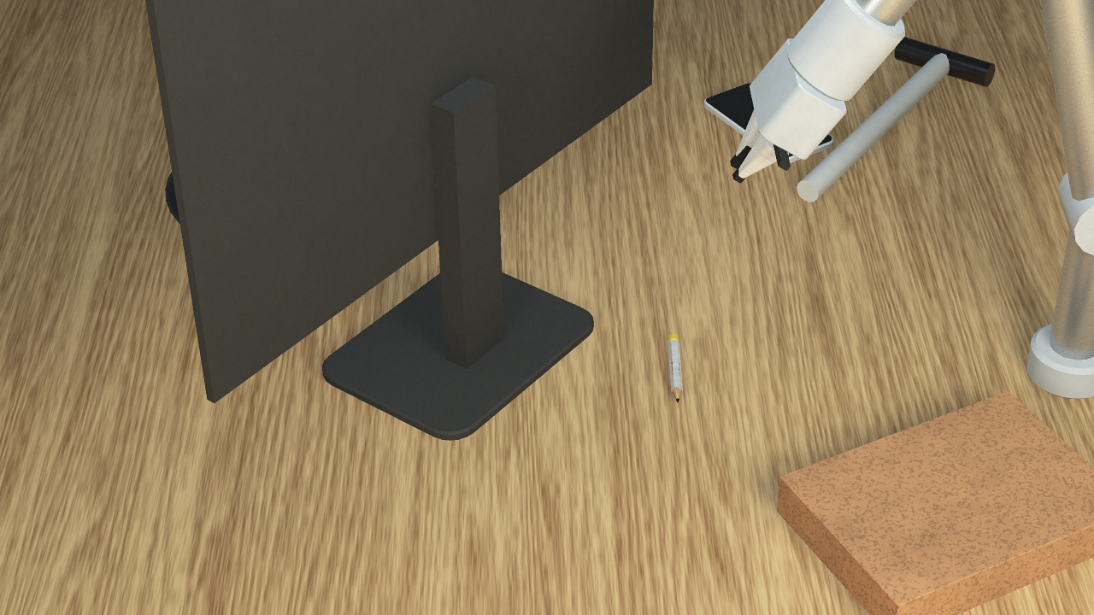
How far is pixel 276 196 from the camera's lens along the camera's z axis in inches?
59.40

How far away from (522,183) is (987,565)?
708 mm

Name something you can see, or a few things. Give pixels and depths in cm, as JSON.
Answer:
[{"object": "pencil", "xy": [675, 366], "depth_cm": 177.7}]

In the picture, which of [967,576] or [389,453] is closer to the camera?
[967,576]

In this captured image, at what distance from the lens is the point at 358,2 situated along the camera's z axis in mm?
1504

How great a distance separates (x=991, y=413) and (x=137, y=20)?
1163mm

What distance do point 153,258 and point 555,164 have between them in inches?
16.83

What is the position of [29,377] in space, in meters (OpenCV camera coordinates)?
(-0.471, 0.063, 1.793)

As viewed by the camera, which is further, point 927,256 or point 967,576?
point 927,256

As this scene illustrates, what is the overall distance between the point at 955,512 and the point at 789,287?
1.225ft

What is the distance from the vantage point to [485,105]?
164.7 centimetres

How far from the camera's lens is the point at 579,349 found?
1.813m

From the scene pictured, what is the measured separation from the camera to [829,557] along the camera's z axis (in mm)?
1574

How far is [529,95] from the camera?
174.6 centimetres

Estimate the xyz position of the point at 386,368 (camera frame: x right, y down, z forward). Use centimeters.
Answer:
(-14.5, 5.5, 177.9)

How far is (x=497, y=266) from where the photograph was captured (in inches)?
69.14

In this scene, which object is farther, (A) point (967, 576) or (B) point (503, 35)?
(B) point (503, 35)

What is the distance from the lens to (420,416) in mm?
1725
